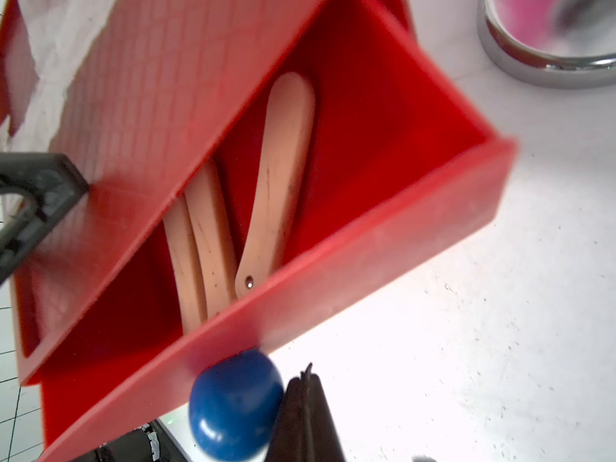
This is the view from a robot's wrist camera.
Prompt: which one is more distant pixel <173, 152> or pixel <231, 269>
Response: pixel <231, 269>

Prompt: Checking: how far is pixel <559, 316> from my camera right now?
Response: 19.3 cm

Prompt: How much distance separates the camera from pixel <563, 79>?
Response: 19.6 cm

Prompt: Estimate depth: pixel <509, 322>.
Response: 20.7 cm

Prompt: Given pixel <516, 263> and the blue knob at <235, 407>, return the one farther from the camera.
Response: pixel <516, 263>

